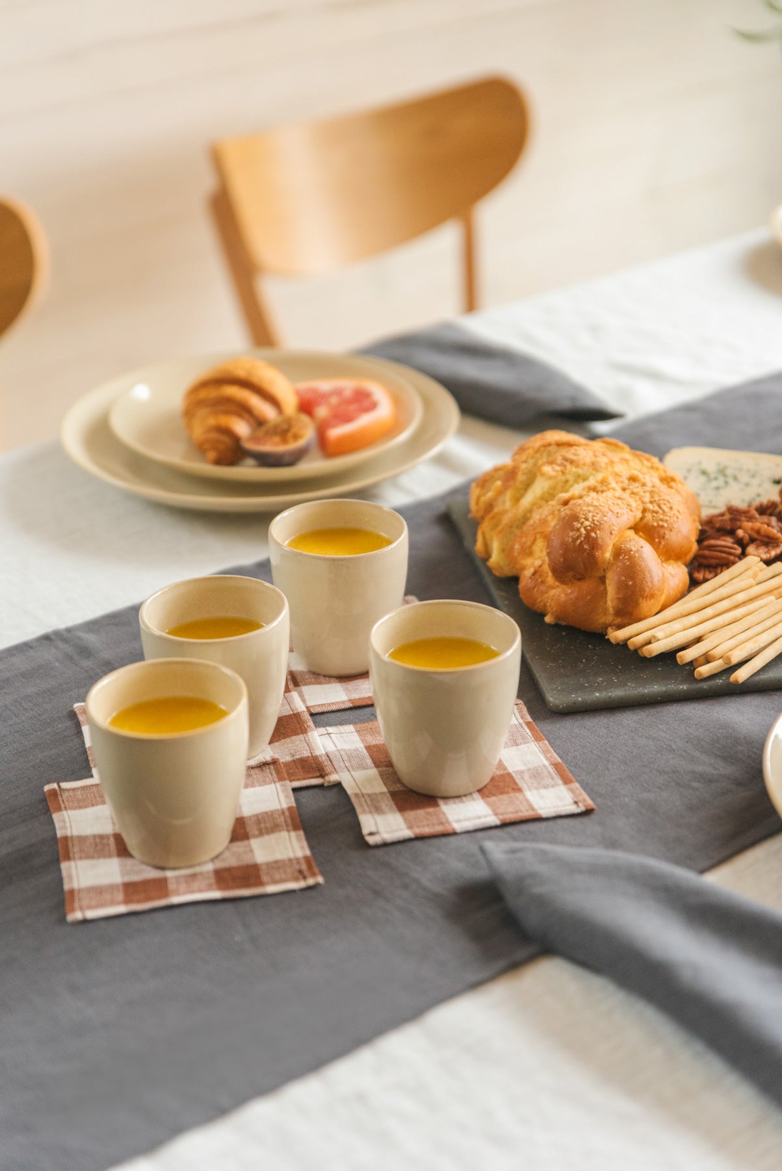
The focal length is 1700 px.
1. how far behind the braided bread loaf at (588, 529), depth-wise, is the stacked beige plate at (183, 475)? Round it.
It's 21 cm farther away.
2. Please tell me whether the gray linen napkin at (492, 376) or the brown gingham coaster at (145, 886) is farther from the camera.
The gray linen napkin is further.
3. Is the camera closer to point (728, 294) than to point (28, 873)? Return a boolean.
False
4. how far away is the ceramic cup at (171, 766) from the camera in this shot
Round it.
Approximately 78 cm.
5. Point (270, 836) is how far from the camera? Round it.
It's 83 cm away.
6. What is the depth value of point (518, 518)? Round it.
About 101 cm.
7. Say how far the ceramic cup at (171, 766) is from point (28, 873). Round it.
Best guess: 11 cm.
